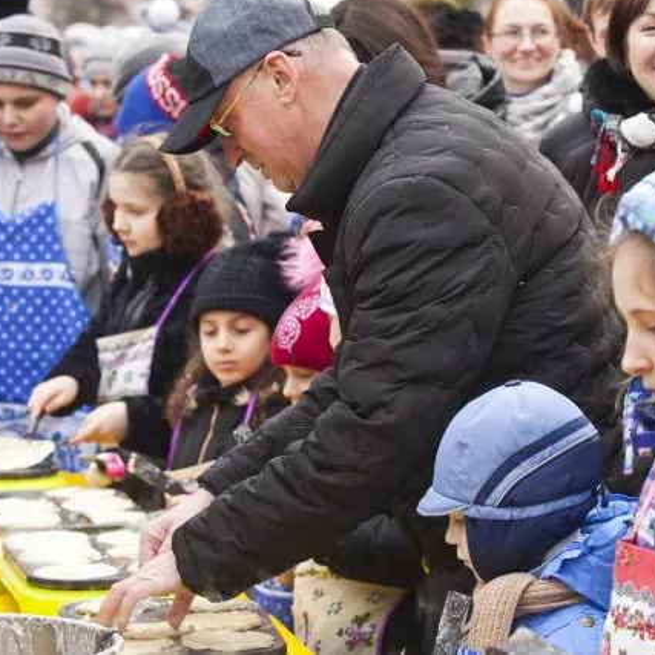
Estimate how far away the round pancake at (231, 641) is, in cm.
261.3
